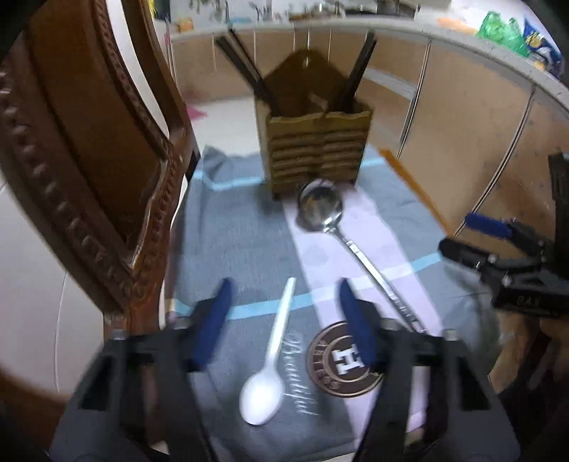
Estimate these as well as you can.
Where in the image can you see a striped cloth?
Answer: (x=235, y=231)
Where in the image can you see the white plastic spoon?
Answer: (x=272, y=359)
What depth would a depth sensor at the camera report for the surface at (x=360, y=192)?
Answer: roughly 32 centimeters
